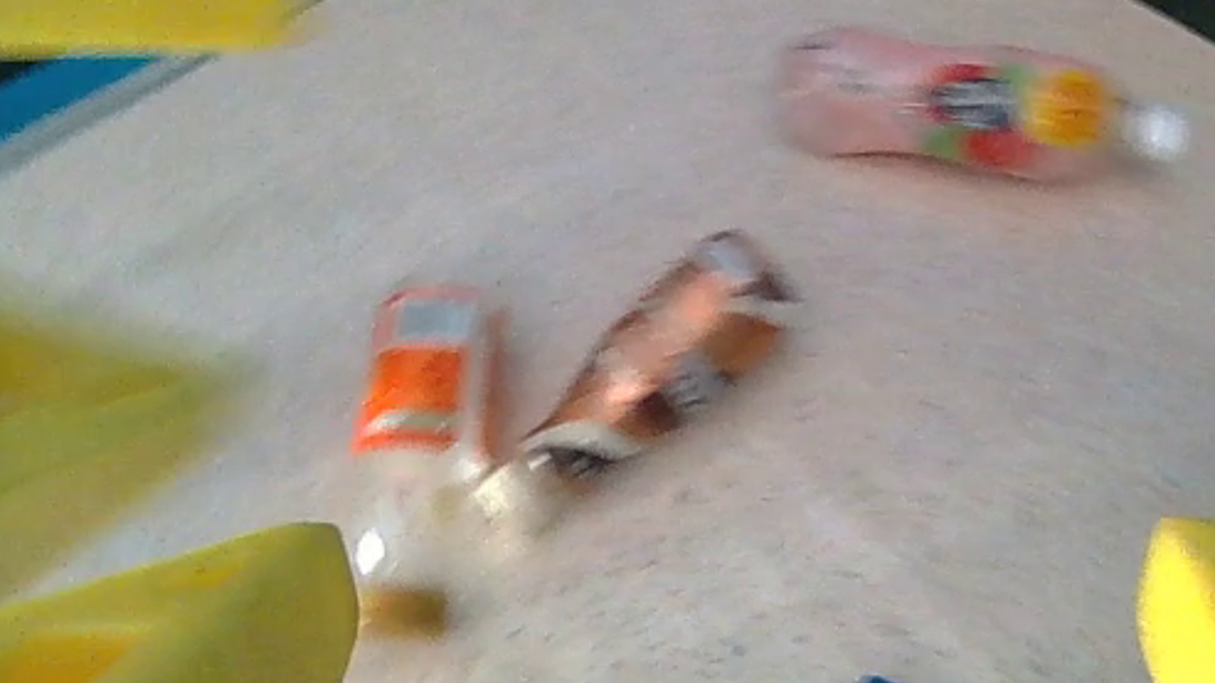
What's the actual width across the pink bottle?
6.3 cm
What would a ruler say the pink bottle is, lengthwise?
21.3 cm
